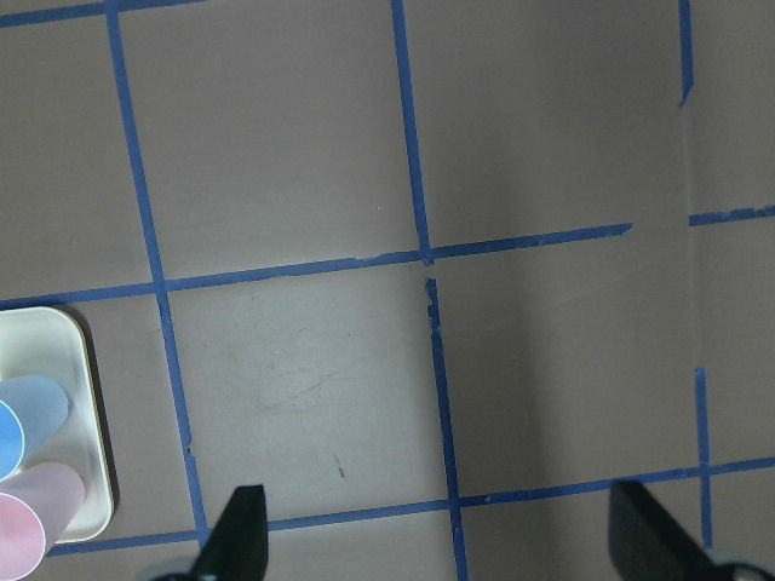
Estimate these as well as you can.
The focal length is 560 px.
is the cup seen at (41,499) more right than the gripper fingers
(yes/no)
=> No.
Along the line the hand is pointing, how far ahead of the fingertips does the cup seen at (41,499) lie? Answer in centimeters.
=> ~28.8 centimeters.
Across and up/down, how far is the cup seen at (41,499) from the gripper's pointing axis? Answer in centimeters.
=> 30.6 centimeters to the left, 14.9 centimeters down.
